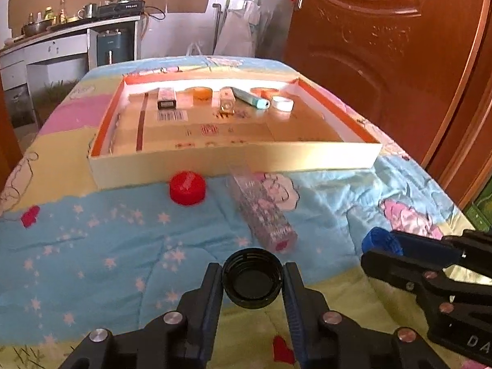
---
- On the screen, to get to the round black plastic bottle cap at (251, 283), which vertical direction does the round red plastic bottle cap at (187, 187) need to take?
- down
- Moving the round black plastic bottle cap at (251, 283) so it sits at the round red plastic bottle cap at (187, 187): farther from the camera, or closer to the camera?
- farther
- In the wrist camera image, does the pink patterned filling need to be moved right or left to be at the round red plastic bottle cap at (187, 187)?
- left
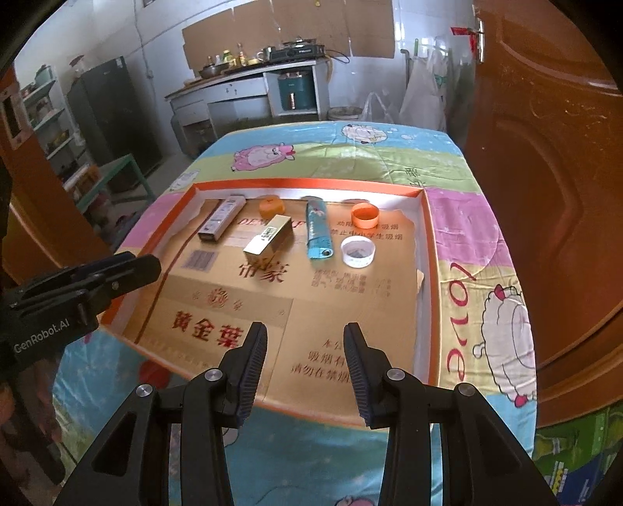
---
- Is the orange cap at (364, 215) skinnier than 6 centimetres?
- yes
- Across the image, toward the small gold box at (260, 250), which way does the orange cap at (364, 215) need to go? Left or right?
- left
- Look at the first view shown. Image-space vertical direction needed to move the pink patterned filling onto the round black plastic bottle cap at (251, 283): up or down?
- down
